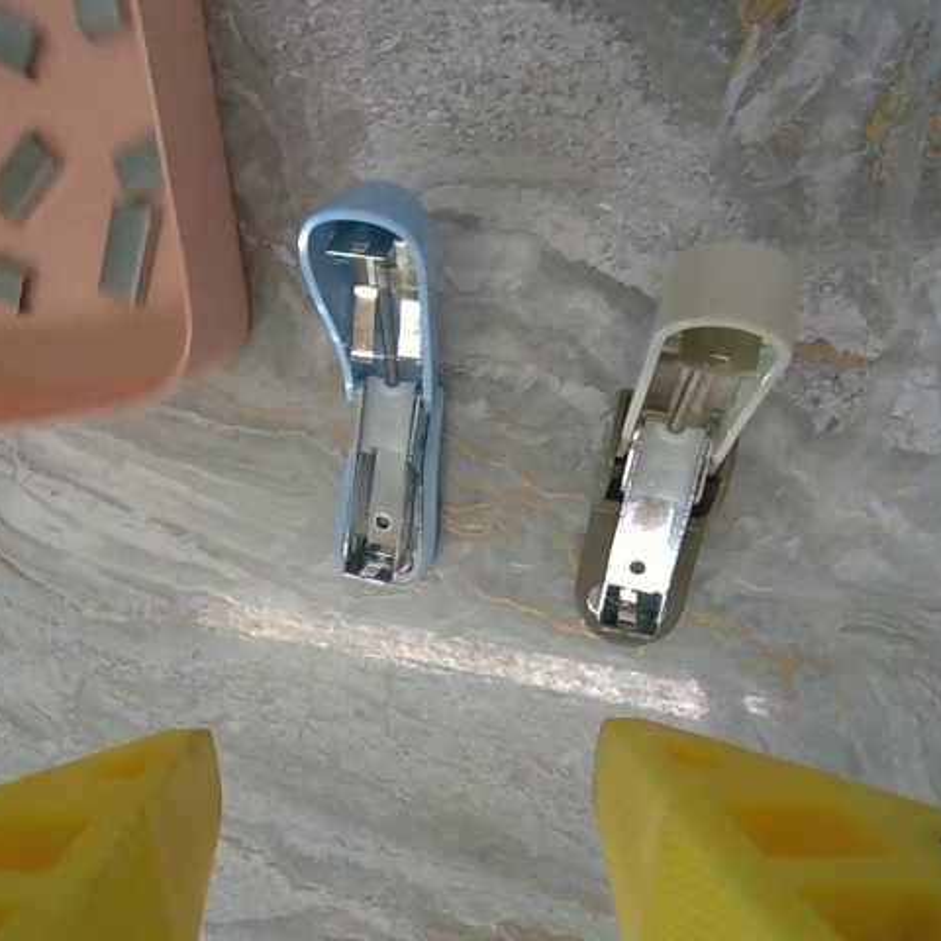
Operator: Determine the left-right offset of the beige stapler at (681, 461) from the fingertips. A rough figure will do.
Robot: Roughly 6 centimeters right for the beige stapler at (681, 461).
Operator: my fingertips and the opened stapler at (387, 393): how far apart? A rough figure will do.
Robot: The gap is 11 centimeters.
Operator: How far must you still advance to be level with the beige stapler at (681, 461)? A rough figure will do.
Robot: Close to 9 centimeters.
